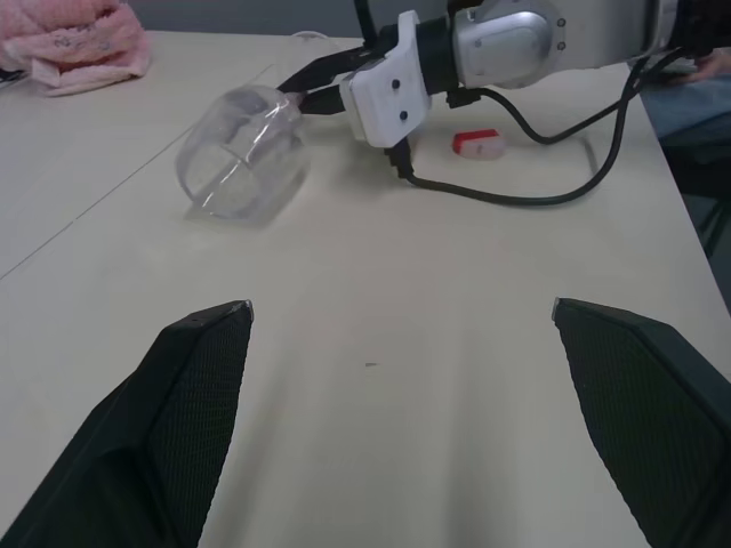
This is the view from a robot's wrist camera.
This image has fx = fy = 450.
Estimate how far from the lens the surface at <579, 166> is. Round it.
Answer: It's roughly 13 in from the lens.
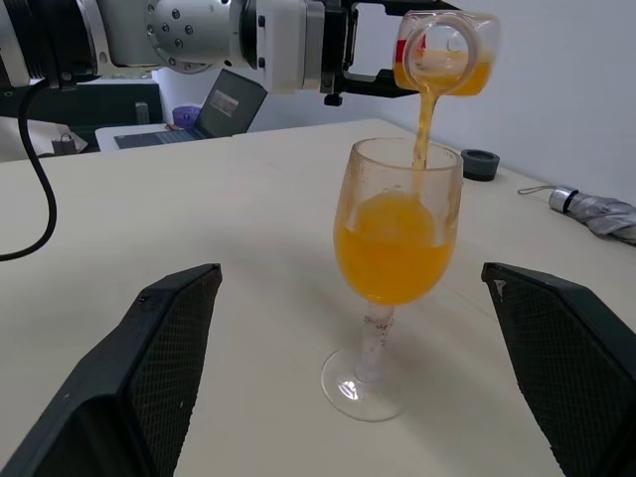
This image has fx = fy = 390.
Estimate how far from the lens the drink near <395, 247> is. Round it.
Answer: It's roughly 8 in from the lens.
